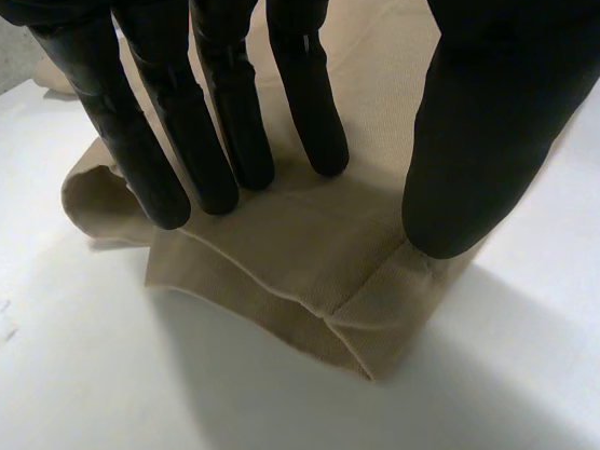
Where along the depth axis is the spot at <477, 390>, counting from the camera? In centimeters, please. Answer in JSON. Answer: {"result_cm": 11.8}
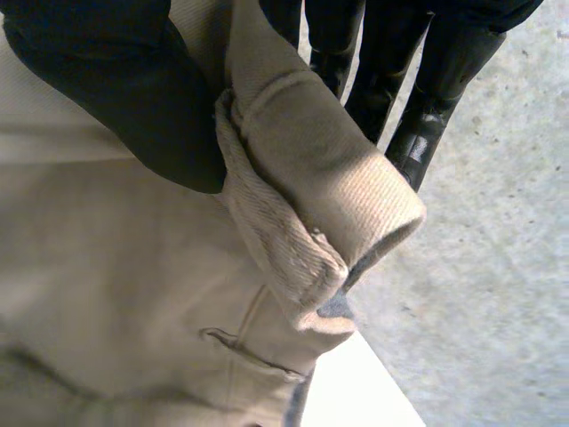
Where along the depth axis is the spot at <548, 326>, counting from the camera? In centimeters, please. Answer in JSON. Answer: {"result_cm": 57.9}
